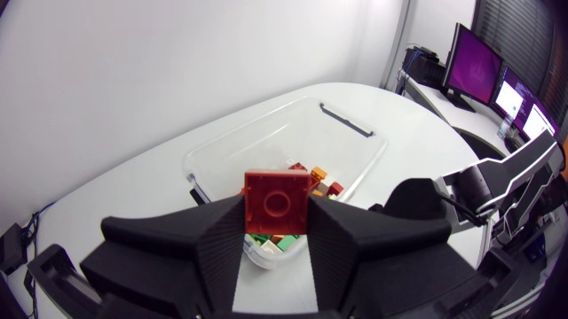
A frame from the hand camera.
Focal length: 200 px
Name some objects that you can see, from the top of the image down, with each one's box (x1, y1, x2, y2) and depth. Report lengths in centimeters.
clear plastic bin: [182, 97, 387, 268], 42.5 cm
green toy block: [277, 235, 296, 252], 30.4 cm

